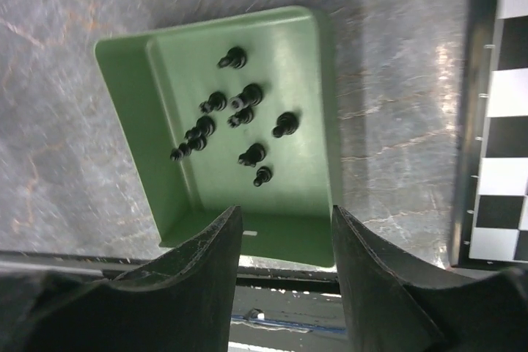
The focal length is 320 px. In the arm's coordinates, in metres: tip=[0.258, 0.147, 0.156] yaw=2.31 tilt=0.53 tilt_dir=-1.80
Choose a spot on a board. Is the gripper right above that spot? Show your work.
Board: at (509, 96)
Going straight down, the gripper lands at: (330, 142)
Error right in the picture ≈ 0.117 m
Error up in the picture ≈ 0.036 m
Picture right, in the arm's axes = (cos(yaw), sin(yaw)) = (cos(2.31), sin(2.31)) = (-0.674, 0.739)
Picture up, in the arm's axes = (-sin(yaw), cos(yaw)) = (-0.739, -0.674)
Move = error right × picture right + error up × picture up = 0.117 × (-0.674, 0.739) + 0.036 × (-0.739, -0.674) = (-0.105, 0.062) m
New position = tip + move = (0.258, 0.147) + (-0.105, 0.062) = (0.153, 0.209) m
Distance to move = √((-0.105)² + 0.062²) = 0.122 m
Lined up (within 0.02 m)? 0.122 ≥ 0.02, so no
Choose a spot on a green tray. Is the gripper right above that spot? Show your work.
Green tray: at (128, 81)
Going straight down, the gripper lands at: (330, 142)
Error right in the picture ≈ -0.183 m
Error up in the picture ≈ 0.037 m
Picture right, in the arm's axes = (cos(yaw), sin(yaw)) = (cos(2.31), sin(2.31)) = (-0.674, 0.739)
Picture up, in the arm's axes = (-sin(yaw), cos(yaw)) = (-0.739, -0.674)
Move = error right × picture right + error up × picture up = -0.183 × (-0.674, 0.739) + 0.037 × (-0.739, -0.674) = (0.096, -0.160) m
New position = tip + move = (0.258, 0.147) + (0.096, -0.160) = (0.354, -0.013) m
Distance to move = √(0.096² + (-0.160)²) = 0.187 m
Lined up (within 0.02 m)? 0.187 ≥ 0.02, so no
